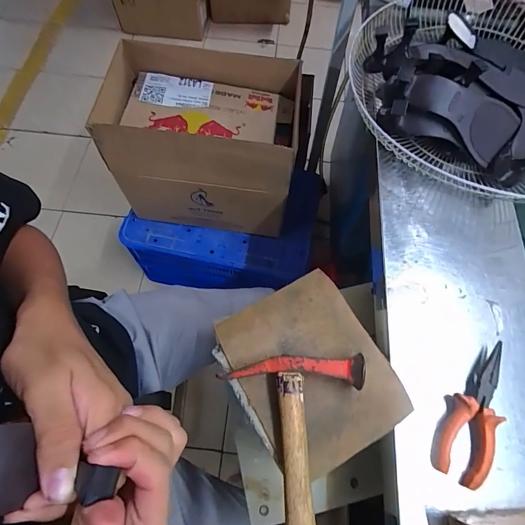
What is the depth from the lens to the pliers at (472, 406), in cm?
37.0
